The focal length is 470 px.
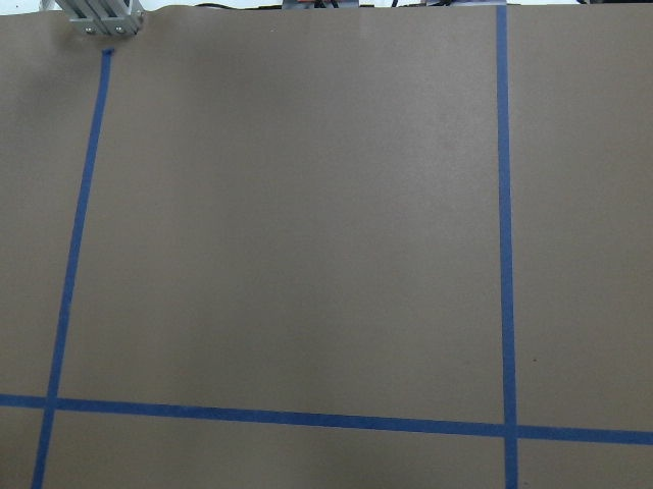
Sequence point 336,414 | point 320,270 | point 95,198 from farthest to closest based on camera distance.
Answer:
point 95,198, point 320,270, point 336,414

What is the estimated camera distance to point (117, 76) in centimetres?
48.5

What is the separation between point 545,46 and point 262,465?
18.26 inches

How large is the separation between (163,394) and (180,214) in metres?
0.163

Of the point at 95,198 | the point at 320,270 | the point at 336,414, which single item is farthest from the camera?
the point at 95,198

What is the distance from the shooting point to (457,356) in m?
0.397

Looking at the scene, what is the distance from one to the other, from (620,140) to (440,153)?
0.163m

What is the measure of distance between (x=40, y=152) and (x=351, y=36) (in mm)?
335

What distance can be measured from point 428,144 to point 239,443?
0.315 metres

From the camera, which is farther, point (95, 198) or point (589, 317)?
point (95, 198)

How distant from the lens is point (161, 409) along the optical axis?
40.6 cm

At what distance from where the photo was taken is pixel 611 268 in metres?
0.403

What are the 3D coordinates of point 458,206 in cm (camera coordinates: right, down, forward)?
(11.9, -3.3, 42.6)

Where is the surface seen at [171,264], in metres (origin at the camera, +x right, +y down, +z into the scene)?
(-0.143, 0.020, 0.435)

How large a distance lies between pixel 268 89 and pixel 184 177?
0.398ft

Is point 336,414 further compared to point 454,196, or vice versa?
point 454,196

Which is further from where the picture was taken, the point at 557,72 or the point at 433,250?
the point at 557,72

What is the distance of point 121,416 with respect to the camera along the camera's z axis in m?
0.407

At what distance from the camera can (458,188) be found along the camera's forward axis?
16.93 inches

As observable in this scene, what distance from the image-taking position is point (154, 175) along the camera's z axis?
457mm

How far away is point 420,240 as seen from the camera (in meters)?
0.422

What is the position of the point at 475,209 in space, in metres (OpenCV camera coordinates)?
(0.134, -0.030, 0.424)

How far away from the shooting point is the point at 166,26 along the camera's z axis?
49.4cm
